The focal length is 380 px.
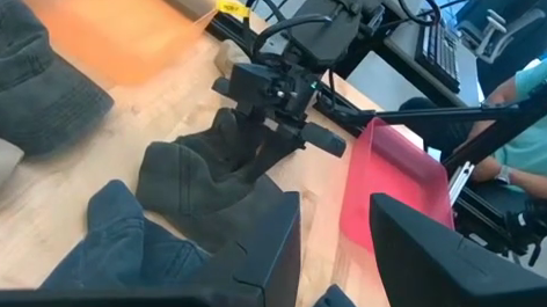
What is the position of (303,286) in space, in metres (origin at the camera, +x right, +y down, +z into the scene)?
(0.038, 0.166, 0.473)

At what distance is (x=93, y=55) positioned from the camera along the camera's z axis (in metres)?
0.487

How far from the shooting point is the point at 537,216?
78.5 centimetres

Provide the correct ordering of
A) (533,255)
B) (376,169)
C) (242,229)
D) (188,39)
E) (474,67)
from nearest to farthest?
1. (242,229)
2. (188,39)
3. (376,169)
4. (533,255)
5. (474,67)

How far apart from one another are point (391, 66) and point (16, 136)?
936mm

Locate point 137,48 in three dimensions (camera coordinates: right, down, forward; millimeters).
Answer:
(-206, -160, 574)

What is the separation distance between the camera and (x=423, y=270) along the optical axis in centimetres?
7.0

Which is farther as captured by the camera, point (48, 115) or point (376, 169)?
point (376, 169)

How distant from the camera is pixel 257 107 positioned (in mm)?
430

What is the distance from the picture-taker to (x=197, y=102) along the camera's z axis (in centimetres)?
57.2

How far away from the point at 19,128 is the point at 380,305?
484mm

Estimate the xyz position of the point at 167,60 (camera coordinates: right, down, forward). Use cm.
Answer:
(-16.5, -14.5, 59.0)

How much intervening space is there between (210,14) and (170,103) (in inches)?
7.32

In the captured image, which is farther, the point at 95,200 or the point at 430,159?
the point at 430,159

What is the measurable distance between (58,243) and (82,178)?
0.075m

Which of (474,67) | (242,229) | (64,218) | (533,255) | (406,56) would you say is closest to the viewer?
(64,218)

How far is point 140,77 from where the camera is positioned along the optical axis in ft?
1.704

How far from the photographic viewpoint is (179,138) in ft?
1.616

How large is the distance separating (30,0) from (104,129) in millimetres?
178

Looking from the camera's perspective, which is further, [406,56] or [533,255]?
[406,56]

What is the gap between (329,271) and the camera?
0.510 metres

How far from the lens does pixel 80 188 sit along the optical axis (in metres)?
0.404

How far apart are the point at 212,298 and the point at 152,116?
0.505m
